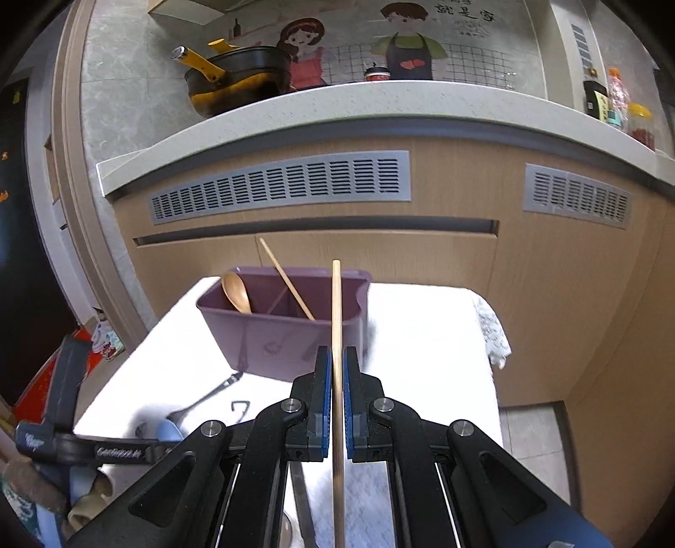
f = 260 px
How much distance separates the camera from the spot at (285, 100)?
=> 31.2 cm
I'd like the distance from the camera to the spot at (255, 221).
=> 46.1 cm
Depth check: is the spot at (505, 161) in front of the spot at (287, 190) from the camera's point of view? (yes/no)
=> Yes
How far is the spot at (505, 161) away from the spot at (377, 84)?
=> 22.1 cm
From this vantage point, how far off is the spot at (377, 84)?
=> 27.4 cm
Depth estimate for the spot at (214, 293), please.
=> 29.1 cm
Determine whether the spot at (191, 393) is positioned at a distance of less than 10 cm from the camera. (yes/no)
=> No
